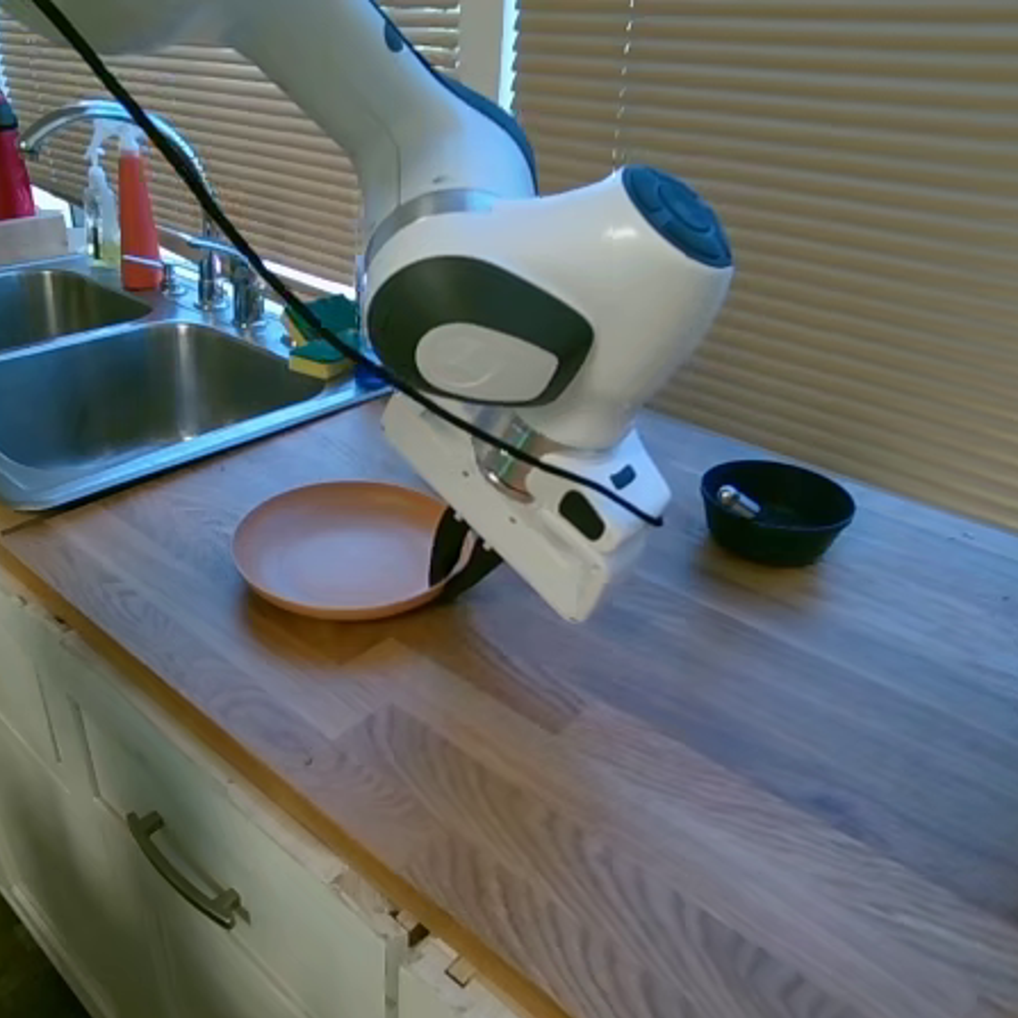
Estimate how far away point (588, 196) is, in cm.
41.6
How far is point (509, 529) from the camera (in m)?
0.58
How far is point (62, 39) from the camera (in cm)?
32.6
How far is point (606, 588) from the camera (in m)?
0.54
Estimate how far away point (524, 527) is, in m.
0.57
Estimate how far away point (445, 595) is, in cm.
66.8
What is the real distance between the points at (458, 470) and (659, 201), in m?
0.22
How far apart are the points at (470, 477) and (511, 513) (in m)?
0.04
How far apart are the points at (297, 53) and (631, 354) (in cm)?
21.6
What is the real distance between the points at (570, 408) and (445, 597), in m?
0.23
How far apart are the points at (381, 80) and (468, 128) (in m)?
0.05
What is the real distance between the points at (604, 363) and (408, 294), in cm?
10.7
